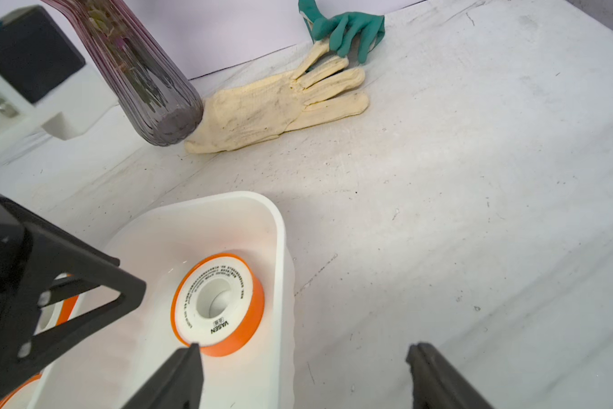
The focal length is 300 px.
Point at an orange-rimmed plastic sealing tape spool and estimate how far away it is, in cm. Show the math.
Location: (216, 310)
Edges: (180, 284), (259, 324)
Size in pixels = √((259 − 180)² + (324 − 284)²) = 89 px
True size ≈ 7.6 cm
Depth = focal length × true size ÷ size in pixels = 300 × 7.6 ÷ 89 = 25.6 cm
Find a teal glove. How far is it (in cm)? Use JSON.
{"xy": [349, 23], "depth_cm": 40.8}
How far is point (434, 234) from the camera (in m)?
0.25
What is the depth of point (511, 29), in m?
0.38
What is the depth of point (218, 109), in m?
0.45
